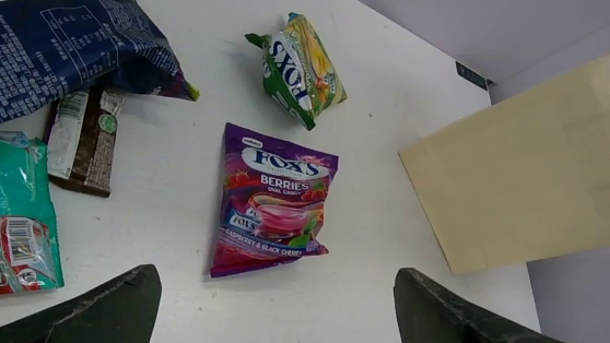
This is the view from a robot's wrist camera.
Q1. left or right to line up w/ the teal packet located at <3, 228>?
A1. Left

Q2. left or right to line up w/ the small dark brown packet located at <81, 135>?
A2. Left

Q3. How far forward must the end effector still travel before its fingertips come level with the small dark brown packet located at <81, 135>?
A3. 21 cm

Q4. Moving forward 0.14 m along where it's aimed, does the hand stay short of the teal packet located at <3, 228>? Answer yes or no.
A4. No

